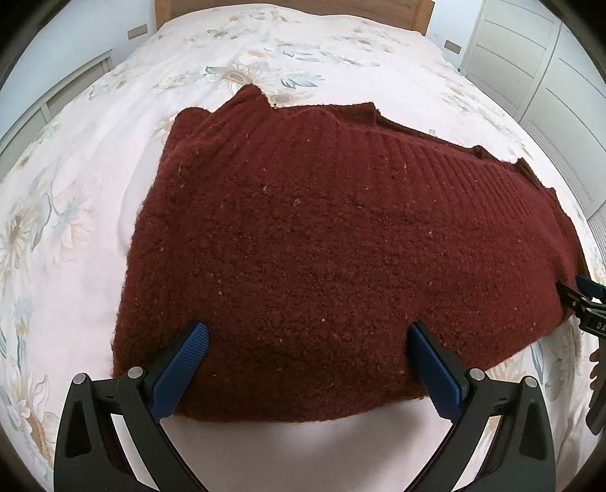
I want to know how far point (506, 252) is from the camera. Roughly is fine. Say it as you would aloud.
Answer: one hundred thirty-five millimetres
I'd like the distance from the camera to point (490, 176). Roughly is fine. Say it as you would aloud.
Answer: one hundred seventy-nine millimetres
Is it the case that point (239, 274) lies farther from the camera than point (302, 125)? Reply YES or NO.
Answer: NO
